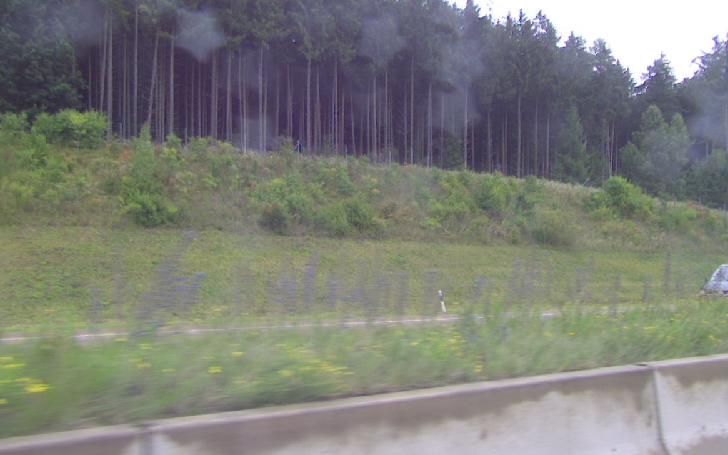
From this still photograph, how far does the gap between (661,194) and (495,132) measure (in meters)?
20.6

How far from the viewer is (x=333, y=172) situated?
4796 cm

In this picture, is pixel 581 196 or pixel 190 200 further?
pixel 581 196

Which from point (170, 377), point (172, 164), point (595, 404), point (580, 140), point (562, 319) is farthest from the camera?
point (580, 140)

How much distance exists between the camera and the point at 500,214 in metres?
50.0

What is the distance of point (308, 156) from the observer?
173 feet

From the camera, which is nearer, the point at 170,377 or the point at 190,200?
the point at 170,377

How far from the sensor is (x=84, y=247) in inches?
1063

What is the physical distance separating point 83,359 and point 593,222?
198ft

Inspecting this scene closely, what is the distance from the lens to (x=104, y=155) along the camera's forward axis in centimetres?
3816

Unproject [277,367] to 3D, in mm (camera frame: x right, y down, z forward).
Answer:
(-490, 758, 3406)

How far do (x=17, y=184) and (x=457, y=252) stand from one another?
87.5ft

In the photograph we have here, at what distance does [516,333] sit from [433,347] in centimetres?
156

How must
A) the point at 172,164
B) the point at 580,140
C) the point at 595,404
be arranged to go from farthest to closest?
1. the point at 580,140
2. the point at 172,164
3. the point at 595,404

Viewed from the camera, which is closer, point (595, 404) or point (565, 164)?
point (595, 404)

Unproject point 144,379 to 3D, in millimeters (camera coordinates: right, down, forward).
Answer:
(-983, 653, 2640)

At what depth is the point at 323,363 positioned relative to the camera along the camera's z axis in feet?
10.1

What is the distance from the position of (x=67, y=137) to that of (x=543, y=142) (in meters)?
61.3

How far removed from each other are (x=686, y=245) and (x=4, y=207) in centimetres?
5916

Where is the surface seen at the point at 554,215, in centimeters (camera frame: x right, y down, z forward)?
(1458, -86, 4978)

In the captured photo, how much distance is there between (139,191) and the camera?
3160 cm

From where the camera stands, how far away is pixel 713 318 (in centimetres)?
647

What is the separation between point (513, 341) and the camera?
4.58 metres
